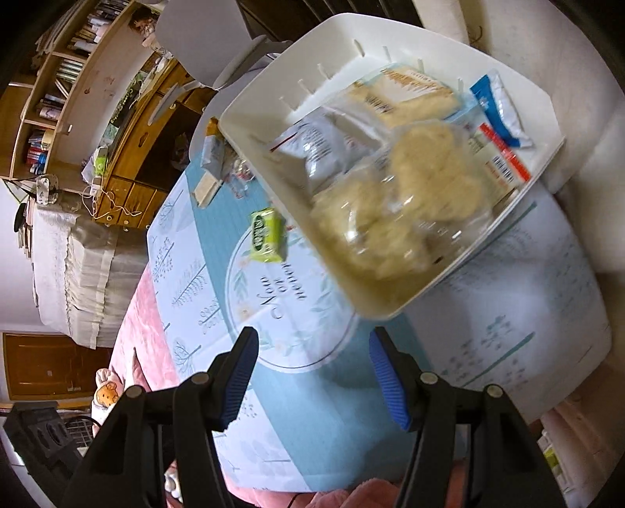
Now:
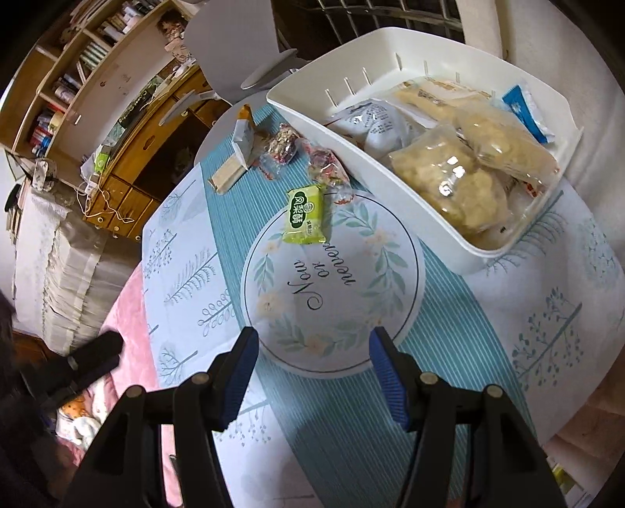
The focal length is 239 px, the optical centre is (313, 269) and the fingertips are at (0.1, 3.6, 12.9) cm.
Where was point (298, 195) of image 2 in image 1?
[257, 219]
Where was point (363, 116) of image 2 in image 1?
[302, 140]
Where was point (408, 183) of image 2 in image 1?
[325, 232]
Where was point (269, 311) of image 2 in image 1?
[246, 317]
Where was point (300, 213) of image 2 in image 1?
[260, 237]
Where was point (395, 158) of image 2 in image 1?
[318, 202]
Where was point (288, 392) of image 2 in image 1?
[264, 380]
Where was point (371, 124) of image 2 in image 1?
[308, 151]
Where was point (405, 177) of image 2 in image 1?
[323, 225]
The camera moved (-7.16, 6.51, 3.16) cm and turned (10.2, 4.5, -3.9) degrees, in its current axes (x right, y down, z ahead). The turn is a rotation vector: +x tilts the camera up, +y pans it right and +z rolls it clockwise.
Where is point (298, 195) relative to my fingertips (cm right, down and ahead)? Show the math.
In image 1: (257, 219)
Lens distortion: small
With the camera's turn undone = (257, 219) rotated by (-10.2, -4.5, 3.9) degrees = (240, 257)
Shift in y = 257 − 195 = 62 px
Pixels from centre = 257 − 269 = -12 px
Depth = (focal length × move down − pixels from centre × move ahead) / shift = (239 × 6.51 − (-12) × 3.16) / 62 = (1555.89 − (-37.92)) / 62 = 1593.81 / 62 = 25.7 cm
Right of the camera ≈ -1.7 cm
Down from the camera ≈ -8.2 cm
Offset = (right, down, depth) − fingertips = (-1.7, -8.2, 25.7) − (0.1, 3.6, 12.9) = (-1.8, -11.8, 12.8) cm
If I closed now, would that point be between the fingertips? no
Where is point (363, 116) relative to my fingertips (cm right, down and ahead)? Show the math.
In image 1: (302, 140)
Lens distortion: too large to triangulate
Depth ≈ 20.3 cm
Right of the camera ≈ 5.1 cm
Down from the camera ≈ -15.5 cm
Offset = (right, down, depth) − fingertips = (5.1, -15.5, 20.3) − (0.1, 3.6, 12.9) = (5.0, -19.1, 7.4) cm
If I closed now, would that point be between the fingertips? no
